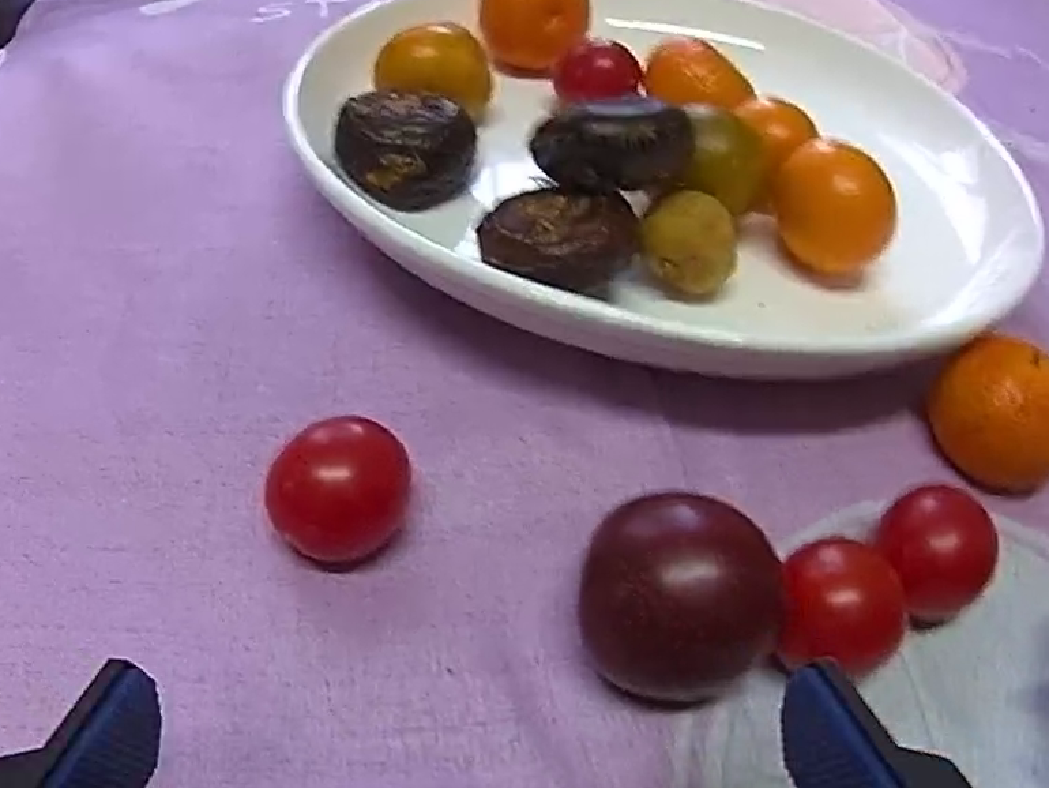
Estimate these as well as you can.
For the slowest grab of the orange @ (1007,401), should the gripper parked at the left or right edge of the picture be used? Answer: left
Pushing the red tomato @ (341,480) away from the orange @ (1007,401): right or left, camera view? Answer: left
